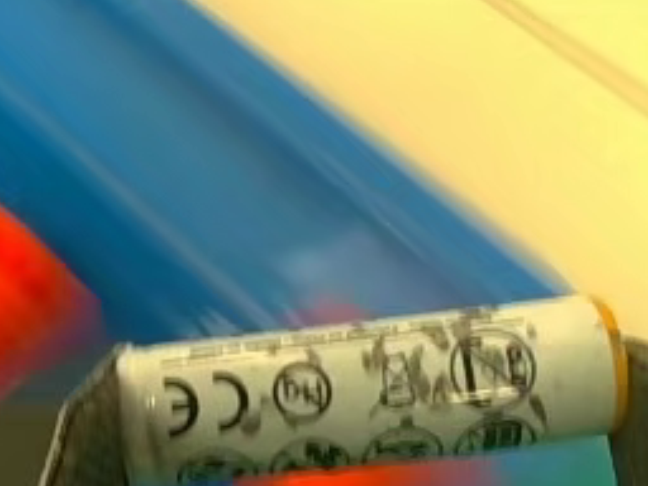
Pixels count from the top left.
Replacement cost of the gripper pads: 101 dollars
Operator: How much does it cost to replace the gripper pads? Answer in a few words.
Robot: 101 dollars
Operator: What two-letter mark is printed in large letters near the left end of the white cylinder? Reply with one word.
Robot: CE
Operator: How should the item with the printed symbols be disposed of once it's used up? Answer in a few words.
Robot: Recycle it, don't bin it
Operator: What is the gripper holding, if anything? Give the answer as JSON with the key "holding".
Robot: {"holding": "battery"}
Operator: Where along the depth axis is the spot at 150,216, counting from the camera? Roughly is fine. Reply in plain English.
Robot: The spot at 150,216 appears at a camera distance of 8 in.
